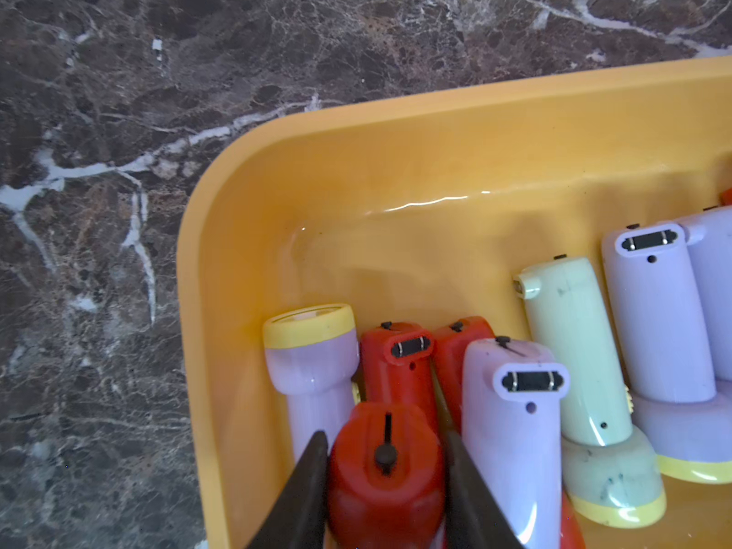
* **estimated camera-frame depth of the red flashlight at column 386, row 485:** 7 cm
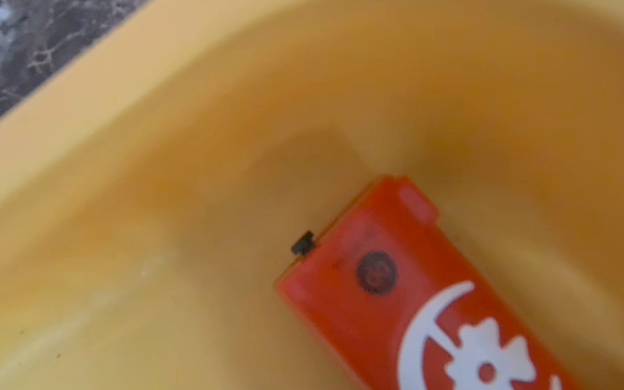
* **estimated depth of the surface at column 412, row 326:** 10 cm
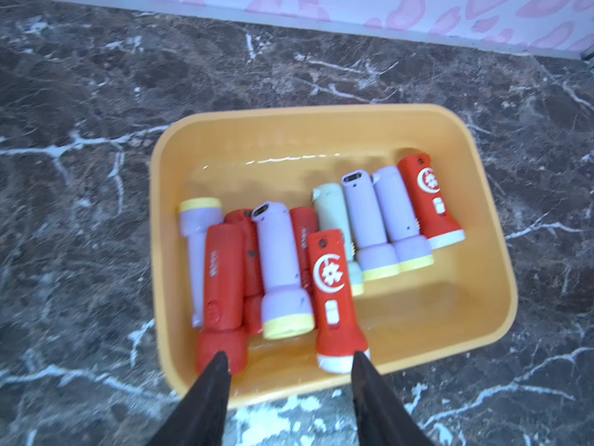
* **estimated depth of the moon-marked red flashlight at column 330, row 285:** 23 cm
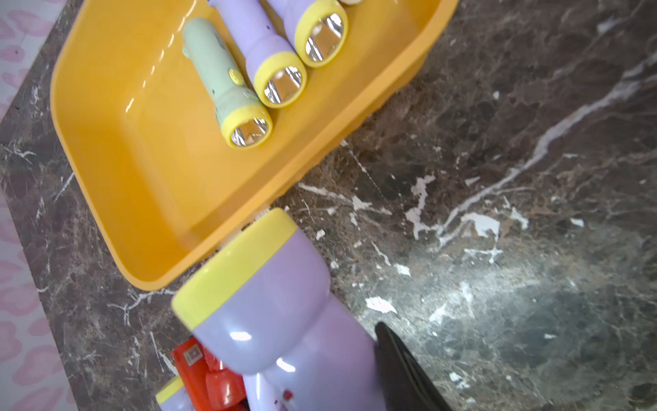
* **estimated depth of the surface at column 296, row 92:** 20 cm
